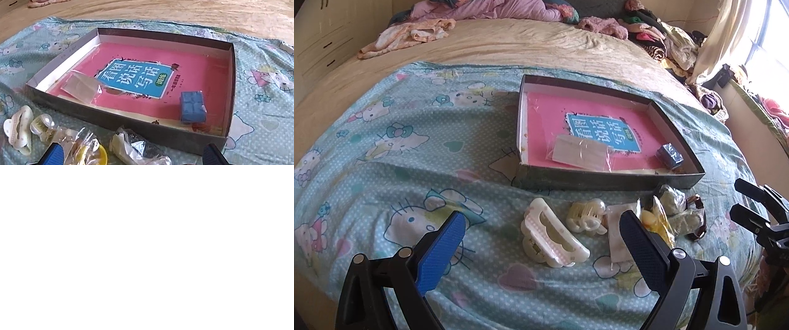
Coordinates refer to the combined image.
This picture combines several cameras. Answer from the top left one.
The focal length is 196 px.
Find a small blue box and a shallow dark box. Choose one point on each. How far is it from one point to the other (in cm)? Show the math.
Small blue box: at (193, 107), depth ≈ 23.0 cm
Shallow dark box: at (131, 122), depth ≈ 21.6 cm
Offset in the image plane ≈ 7.6 cm
Depth offset = 23.0 − 21.6 = 1.4 cm
Total distance = √(offset in the image plane² + depth offset²) = √(7.6² + 1.4²) = 7.7 cm
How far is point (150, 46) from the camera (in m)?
0.402
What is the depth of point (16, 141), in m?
0.233
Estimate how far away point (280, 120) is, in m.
0.221
